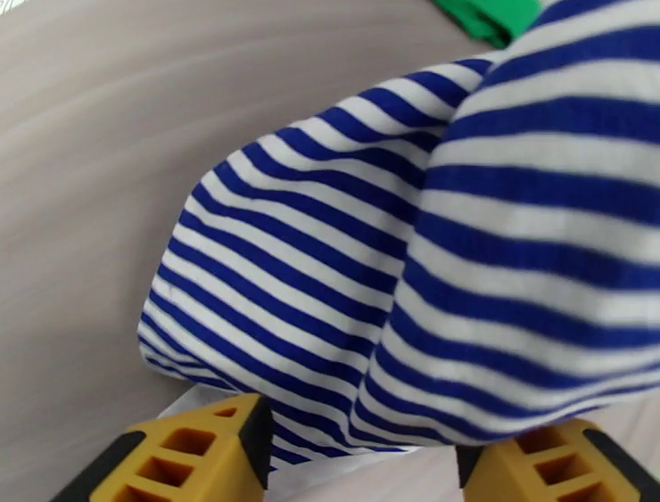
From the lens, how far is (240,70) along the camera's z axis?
20.3 centimetres

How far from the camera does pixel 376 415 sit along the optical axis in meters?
0.074

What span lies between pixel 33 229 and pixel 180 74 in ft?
0.400

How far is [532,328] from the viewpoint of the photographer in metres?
0.044

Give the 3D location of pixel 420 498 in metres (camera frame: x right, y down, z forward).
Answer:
(0.038, 0.110, 0.134)

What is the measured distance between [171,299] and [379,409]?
0.079 m

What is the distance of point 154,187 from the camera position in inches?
6.20

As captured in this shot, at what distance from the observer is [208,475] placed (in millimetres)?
56

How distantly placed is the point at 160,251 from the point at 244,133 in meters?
0.077

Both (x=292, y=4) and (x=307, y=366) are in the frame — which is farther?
(x=292, y=4)

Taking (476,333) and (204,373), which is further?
(204,373)

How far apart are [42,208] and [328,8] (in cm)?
26.0

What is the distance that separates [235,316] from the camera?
10.9cm

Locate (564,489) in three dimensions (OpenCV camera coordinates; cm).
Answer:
(3.9, 4.2, 4.4)

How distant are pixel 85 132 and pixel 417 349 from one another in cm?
18.9

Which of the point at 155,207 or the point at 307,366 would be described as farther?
the point at 155,207

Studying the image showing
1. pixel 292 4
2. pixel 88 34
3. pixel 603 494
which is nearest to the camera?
pixel 603 494

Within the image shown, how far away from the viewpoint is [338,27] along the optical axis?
254mm

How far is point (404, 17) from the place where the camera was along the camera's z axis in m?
0.296

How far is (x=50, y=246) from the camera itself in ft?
0.426

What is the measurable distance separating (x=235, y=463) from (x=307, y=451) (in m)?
0.062

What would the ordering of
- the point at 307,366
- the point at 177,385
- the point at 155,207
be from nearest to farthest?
the point at 307,366, the point at 177,385, the point at 155,207

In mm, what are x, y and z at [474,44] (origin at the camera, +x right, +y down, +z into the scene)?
(145, -211, 318)
